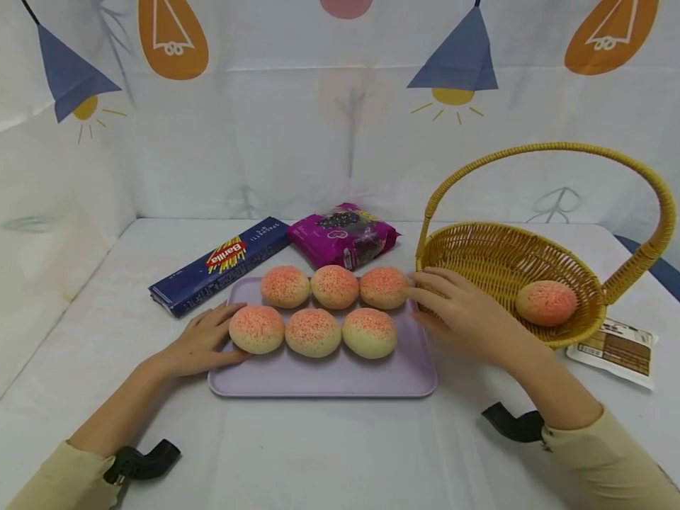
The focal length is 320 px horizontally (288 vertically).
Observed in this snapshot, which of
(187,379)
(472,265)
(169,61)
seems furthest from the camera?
(472,265)

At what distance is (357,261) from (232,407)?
12.42 inches

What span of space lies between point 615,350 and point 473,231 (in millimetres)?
268

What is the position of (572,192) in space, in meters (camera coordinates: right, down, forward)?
(0.452, -0.135, 0.666)

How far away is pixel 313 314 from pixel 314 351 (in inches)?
2.07

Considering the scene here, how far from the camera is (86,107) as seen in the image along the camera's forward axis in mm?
482

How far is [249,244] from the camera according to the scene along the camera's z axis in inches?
22.92

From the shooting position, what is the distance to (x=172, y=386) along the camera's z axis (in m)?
0.407

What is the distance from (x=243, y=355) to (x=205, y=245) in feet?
0.949

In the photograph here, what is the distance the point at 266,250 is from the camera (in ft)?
1.927

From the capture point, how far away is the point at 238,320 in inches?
16.60

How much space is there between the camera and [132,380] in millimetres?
371

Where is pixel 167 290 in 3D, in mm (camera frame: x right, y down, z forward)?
(-275, 63, 499)

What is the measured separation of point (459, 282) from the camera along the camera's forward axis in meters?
0.391

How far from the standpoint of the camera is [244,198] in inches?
25.74

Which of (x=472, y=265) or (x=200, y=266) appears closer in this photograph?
(x=200, y=266)

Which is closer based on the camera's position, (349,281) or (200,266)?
(349,281)

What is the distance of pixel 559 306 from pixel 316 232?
379 mm

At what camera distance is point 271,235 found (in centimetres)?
60.5

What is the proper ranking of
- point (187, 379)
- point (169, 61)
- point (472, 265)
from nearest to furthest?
point (187, 379), point (169, 61), point (472, 265)

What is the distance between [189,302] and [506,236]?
0.546 meters

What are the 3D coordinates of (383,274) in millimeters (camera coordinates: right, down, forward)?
(64, 32, 488)

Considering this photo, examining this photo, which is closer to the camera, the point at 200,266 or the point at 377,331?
the point at 377,331
